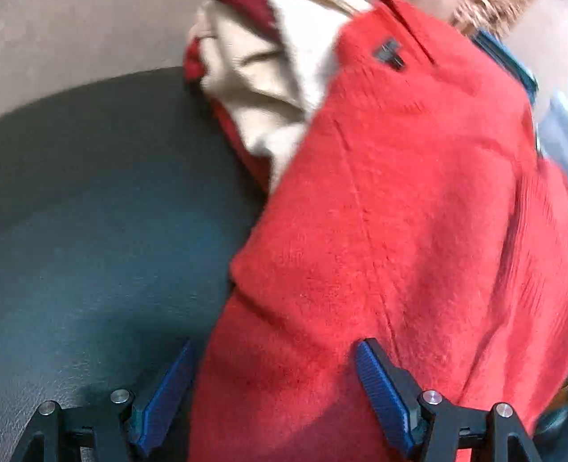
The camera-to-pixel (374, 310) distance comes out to 11.7 centimetres.
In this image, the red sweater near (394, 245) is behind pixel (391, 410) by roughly 5.3 centimetres.
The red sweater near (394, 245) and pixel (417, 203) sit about 2.9 centimetres from each other.
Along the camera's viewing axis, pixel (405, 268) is 12.3 centimetres out.
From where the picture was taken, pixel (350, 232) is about 12.9 centimetres away.
